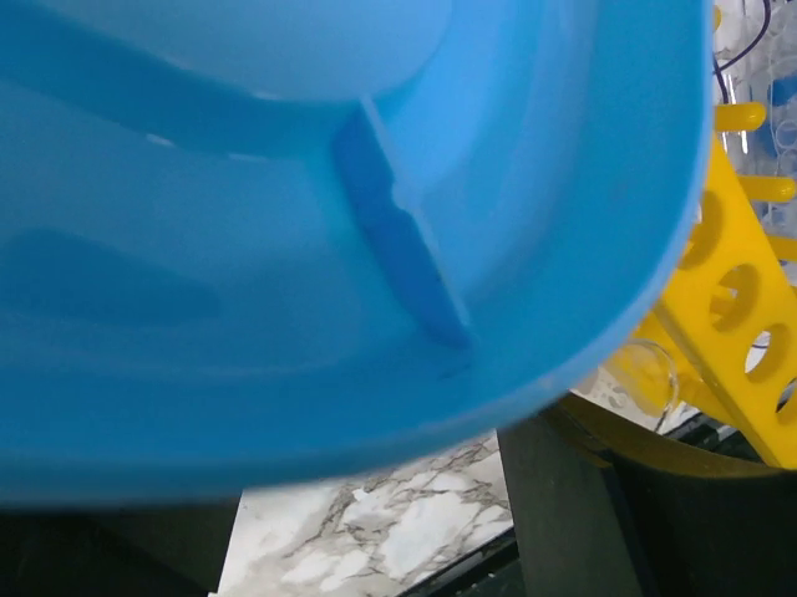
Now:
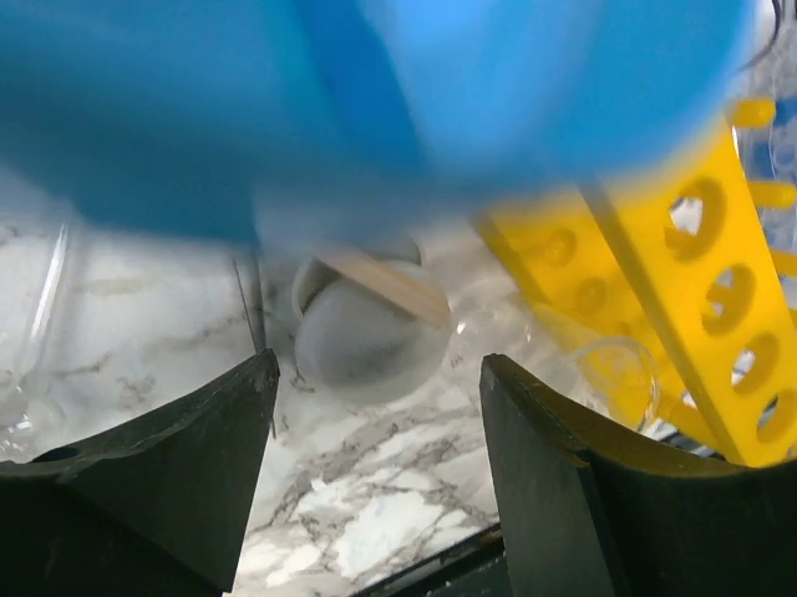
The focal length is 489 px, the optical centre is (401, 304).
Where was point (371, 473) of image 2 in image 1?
[409, 479]
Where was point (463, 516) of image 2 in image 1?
[500, 511]
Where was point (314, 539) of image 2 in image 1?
[361, 544]
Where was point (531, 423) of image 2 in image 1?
on the gripper
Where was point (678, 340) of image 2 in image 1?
[689, 341]
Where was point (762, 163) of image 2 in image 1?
[766, 142]
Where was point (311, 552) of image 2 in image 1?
[360, 557]
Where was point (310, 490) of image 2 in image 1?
[353, 500]
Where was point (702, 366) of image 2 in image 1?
[715, 361]
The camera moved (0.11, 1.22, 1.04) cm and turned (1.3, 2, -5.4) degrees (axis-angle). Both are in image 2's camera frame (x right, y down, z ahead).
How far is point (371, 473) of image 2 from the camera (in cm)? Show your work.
Same point in image 1: (409, 479)
Lens distortion: small
Corrected for the turn = (409, 479) rotated by (-1.3, -2, 5.4) degrees = (375, 491)
Parallax in y = 491 - 473 = 18 px
Pixels from centre = 491 - 304 = 187 px
Depth = (focal length * move down - pixels from centre * move ahead) / parallax = (489 * 1.22 - 187 * 1.04) / 18 = (596.58 - 194.48) / 18 = 402.1 / 18 = 22.3 cm
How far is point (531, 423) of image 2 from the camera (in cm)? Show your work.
Same point in image 1: it moves with the camera, so can't triangulate
Estimated depth ≈ 9.2 cm
